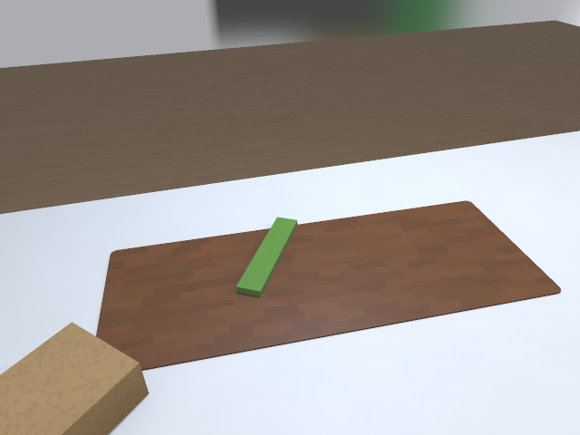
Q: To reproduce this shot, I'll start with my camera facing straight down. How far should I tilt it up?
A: roughly 56°
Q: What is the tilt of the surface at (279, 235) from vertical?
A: roughly 90°
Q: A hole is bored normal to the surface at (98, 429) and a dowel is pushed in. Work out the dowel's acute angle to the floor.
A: roughly 0°
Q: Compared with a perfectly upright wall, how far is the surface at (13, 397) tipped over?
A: roughly 90°
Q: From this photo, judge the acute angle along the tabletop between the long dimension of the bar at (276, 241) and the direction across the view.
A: roughly 73°
